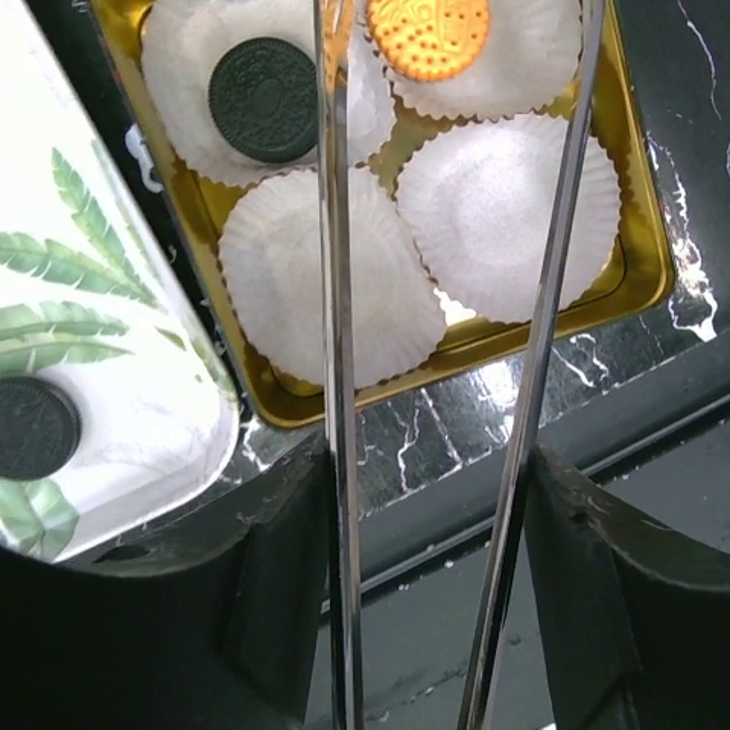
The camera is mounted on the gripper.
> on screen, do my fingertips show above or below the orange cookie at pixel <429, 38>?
below
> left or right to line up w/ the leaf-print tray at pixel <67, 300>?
left
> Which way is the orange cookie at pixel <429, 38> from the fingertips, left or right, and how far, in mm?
left by 3
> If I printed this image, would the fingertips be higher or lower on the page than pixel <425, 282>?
lower
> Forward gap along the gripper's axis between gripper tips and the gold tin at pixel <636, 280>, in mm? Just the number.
110
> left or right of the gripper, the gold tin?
right
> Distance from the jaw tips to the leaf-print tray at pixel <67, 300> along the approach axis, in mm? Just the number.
100
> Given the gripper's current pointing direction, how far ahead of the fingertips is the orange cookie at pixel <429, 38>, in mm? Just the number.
165
